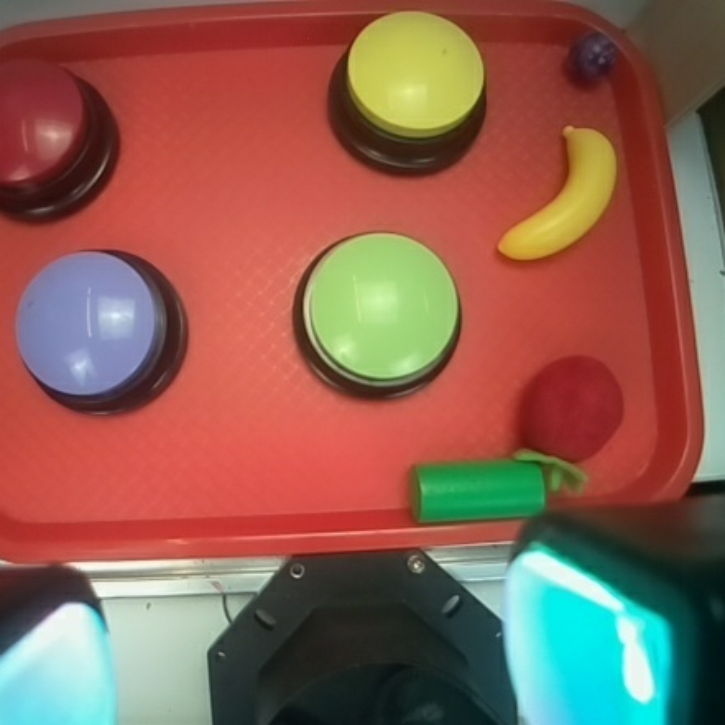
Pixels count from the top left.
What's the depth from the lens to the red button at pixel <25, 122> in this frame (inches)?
10.5
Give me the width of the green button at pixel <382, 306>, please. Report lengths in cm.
7.4
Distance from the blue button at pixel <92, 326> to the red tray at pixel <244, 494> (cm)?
11.3
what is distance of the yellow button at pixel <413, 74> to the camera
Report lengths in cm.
27.0
